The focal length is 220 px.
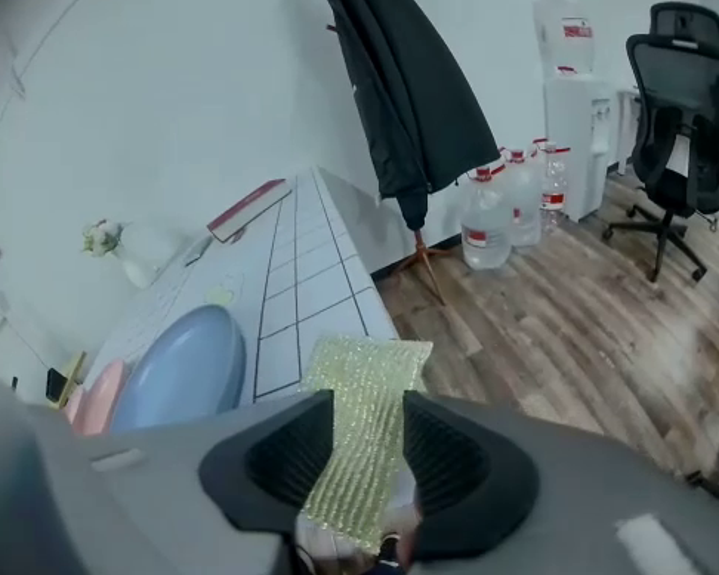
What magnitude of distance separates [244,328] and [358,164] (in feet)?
2.90

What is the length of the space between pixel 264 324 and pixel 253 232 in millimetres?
356

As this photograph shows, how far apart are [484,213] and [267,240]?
2.964 feet

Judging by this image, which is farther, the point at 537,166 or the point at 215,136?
the point at 537,166

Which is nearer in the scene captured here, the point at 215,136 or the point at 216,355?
the point at 216,355

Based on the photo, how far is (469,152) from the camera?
22.57 inches

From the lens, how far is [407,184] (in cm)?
61.9

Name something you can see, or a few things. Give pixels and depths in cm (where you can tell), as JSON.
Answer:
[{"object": "yellow-green sponge cloth", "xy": [364, 422]}, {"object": "blue plate", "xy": [175, 370], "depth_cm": 24.8}]

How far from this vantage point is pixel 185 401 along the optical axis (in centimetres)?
20.5

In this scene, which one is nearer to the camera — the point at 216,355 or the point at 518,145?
the point at 216,355

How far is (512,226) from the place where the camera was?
99.1 centimetres

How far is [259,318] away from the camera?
260 mm

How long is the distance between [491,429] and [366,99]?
0.74 metres

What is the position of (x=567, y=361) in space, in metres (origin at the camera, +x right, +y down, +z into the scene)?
(0.771, 0.282, 0.622)

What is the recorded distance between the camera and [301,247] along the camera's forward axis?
34.9cm

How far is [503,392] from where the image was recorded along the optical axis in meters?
0.67

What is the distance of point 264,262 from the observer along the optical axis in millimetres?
368

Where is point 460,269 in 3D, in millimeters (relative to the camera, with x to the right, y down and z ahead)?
(547, -95, 1134)
